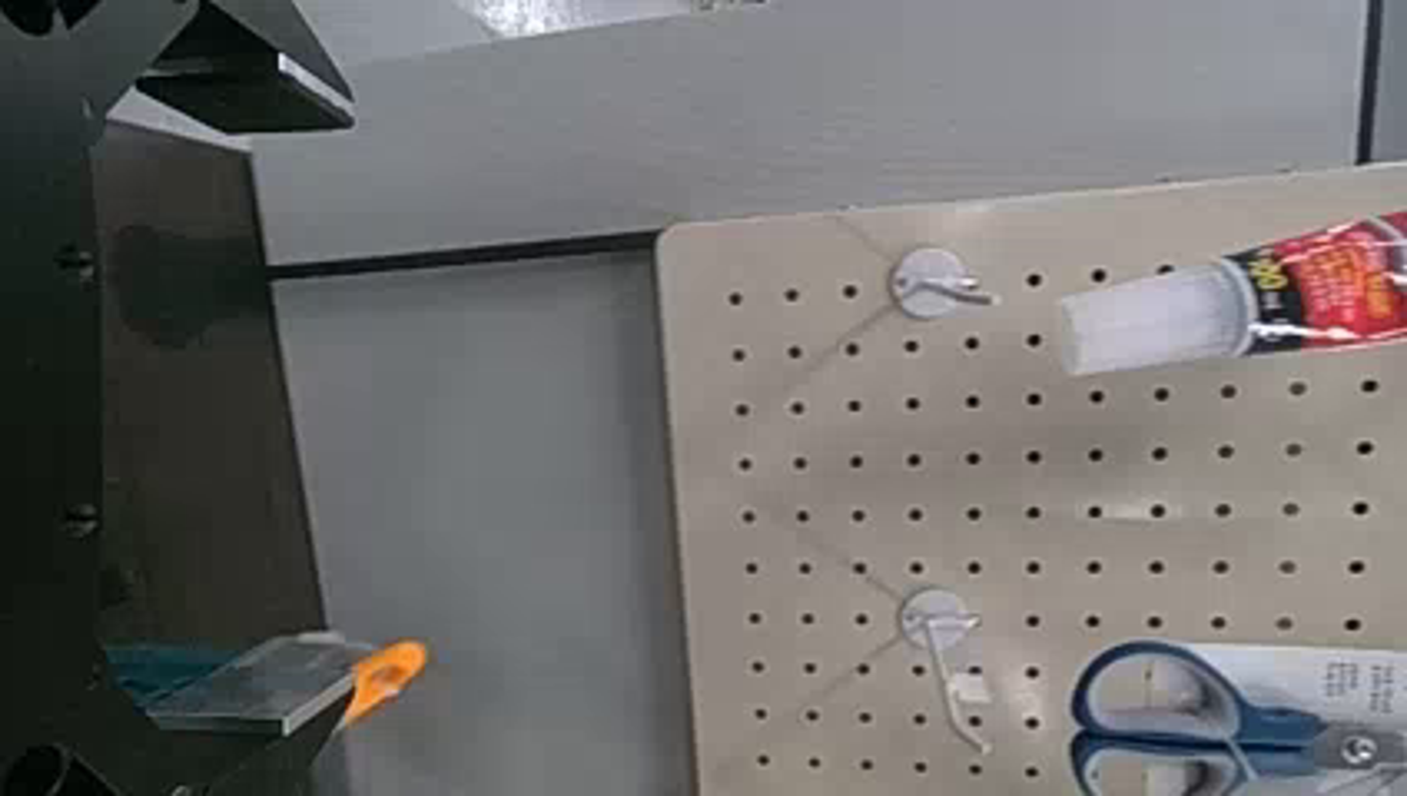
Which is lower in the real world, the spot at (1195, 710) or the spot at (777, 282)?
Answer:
It's the spot at (777, 282).
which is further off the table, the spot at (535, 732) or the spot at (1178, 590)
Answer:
It's the spot at (1178, 590).
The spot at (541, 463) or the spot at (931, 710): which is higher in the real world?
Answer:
It's the spot at (931, 710).
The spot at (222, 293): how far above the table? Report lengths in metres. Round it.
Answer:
It's 0.03 m up.
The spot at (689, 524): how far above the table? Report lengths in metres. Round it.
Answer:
Its height is 0.03 m.
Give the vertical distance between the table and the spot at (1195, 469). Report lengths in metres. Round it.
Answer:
It's 0.03 m up.
